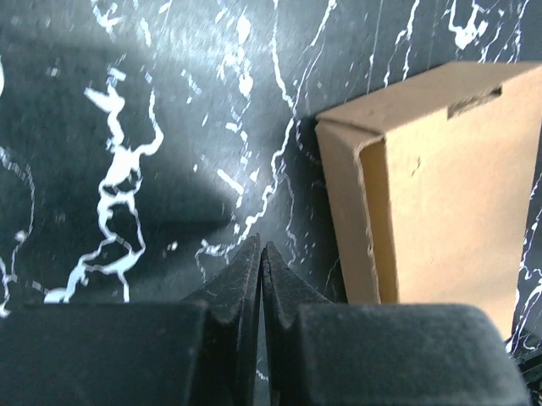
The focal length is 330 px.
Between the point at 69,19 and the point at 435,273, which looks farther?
the point at 435,273

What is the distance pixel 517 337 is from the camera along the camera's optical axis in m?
0.356

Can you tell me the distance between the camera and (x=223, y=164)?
0.155 metres

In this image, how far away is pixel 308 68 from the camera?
155 millimetres

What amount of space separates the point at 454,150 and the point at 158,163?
125 mm

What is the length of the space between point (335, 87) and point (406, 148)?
5.6cm

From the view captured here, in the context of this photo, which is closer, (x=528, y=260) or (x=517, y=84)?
(x=517, y=84)

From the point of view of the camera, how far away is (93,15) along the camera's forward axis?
0.117 meters

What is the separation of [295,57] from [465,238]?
120 mm

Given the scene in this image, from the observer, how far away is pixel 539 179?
267 mm

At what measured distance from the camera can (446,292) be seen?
6.80 inches

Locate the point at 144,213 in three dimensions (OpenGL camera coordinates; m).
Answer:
(-0.054, -0.004, -0.148)

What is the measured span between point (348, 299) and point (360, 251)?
0.062 metres

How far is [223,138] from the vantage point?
151 mm

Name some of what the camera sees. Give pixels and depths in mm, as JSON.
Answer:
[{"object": "box", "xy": [440, 187], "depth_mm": 142}]

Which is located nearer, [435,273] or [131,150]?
[131,150]

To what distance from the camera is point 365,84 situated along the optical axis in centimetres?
17.1

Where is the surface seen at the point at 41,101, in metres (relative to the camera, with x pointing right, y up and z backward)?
(-0.081, 0.038, -0.119)
